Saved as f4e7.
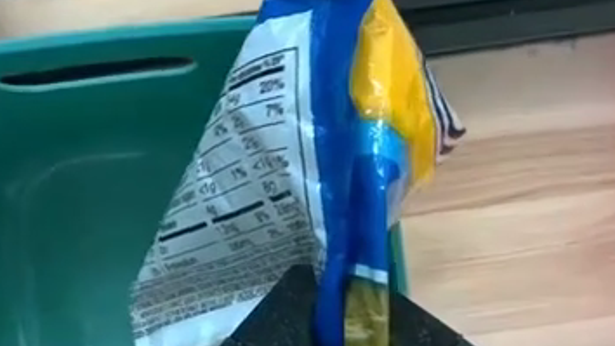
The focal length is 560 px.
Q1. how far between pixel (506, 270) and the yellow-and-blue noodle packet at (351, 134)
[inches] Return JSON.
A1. {"result_in": 6}

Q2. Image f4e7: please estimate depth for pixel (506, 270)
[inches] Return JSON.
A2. {"result_in": 8}

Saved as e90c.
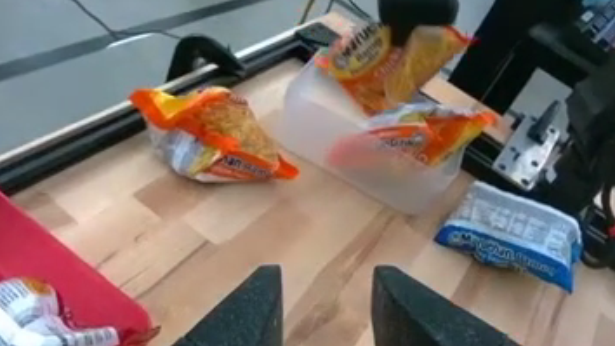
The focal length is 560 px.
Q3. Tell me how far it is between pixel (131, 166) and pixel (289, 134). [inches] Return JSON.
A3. {"result_in": 7}

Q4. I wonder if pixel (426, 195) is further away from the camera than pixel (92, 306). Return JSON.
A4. {"result": true}

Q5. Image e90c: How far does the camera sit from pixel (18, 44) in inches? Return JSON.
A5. {"result_in": 78}

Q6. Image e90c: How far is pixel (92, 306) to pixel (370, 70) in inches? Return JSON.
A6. {"result_in": 13}

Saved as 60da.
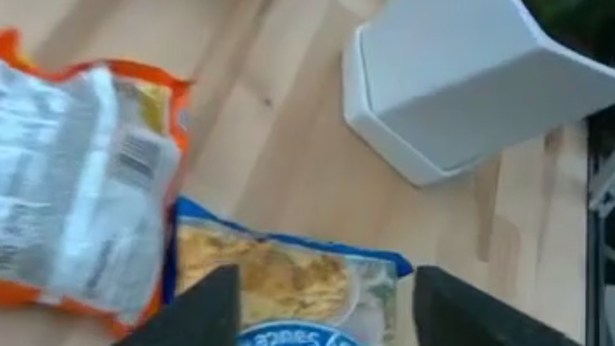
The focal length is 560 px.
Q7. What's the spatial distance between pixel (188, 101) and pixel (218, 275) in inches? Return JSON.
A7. {"result_in": 9}

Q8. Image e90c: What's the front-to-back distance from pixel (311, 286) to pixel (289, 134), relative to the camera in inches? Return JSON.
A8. {"result_in": 4}

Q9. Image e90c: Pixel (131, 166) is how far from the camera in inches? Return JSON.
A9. {"result_in": 19}

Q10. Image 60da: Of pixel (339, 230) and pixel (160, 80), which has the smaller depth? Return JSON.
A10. {"result": "pixel (160, 80)"}

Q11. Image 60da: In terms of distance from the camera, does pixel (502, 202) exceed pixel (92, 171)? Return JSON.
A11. {"result": true}

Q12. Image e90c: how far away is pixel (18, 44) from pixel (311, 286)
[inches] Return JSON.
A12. {"result_in": 75}

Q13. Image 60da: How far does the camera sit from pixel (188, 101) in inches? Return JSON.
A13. {"result_in": 13}

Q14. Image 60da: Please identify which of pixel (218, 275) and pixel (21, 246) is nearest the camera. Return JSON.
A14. {"result": "pixel (218, 275)"}

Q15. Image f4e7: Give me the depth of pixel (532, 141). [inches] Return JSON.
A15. {"result_in": 8}

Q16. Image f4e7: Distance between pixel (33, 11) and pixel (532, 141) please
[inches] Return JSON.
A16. {"result_in": 7}

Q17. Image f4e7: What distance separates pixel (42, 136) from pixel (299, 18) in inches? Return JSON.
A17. {"result_in": 5}

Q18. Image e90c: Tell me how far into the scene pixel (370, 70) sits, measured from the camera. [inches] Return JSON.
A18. {"result_in": 21}

